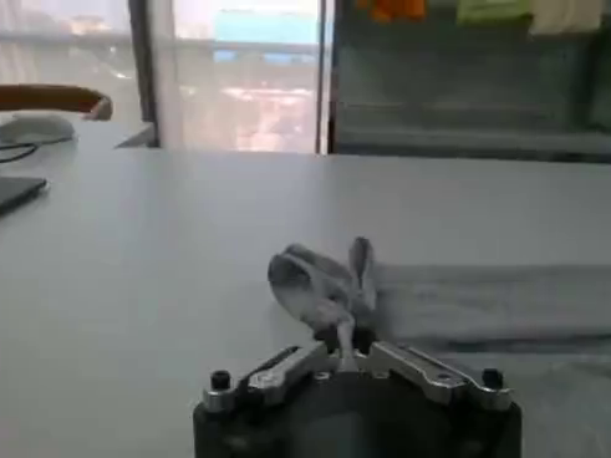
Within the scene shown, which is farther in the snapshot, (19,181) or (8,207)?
(19,181)

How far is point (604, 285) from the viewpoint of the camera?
0.290m

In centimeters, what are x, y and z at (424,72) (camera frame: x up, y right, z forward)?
(54.8, 42.1, 143.1)

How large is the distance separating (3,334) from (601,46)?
5.752 ft

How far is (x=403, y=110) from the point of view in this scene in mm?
1410

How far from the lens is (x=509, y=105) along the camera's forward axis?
1.479 meters

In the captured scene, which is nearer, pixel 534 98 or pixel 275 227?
pixel 275 227

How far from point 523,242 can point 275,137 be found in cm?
145.1

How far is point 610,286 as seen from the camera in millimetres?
289

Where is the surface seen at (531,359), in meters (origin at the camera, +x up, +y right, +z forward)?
(-0.071, 0.125, 0.219)

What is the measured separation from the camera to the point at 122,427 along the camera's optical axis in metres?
0.175

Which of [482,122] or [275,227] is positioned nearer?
[275,227]

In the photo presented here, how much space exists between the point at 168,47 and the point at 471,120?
1166mm

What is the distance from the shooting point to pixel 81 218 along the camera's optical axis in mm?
379

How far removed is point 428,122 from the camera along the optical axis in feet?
4.136

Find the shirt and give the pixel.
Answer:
(324, 289)

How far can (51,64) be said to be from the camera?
1.664 m

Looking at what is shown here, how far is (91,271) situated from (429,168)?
443 millimetres
